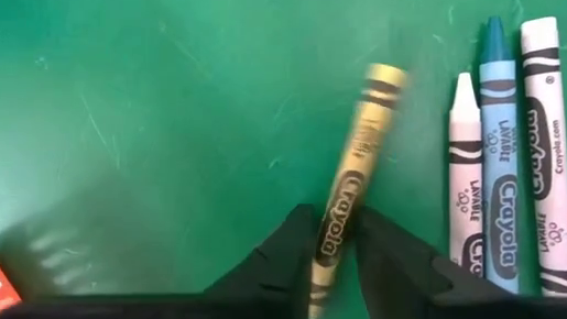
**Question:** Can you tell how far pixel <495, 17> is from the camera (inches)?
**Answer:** 3.6 in.

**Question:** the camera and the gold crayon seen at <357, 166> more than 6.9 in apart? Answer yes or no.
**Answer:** No.

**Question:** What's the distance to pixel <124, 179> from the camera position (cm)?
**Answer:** 11.3 cm.

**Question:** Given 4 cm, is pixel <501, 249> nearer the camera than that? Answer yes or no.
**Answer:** No.

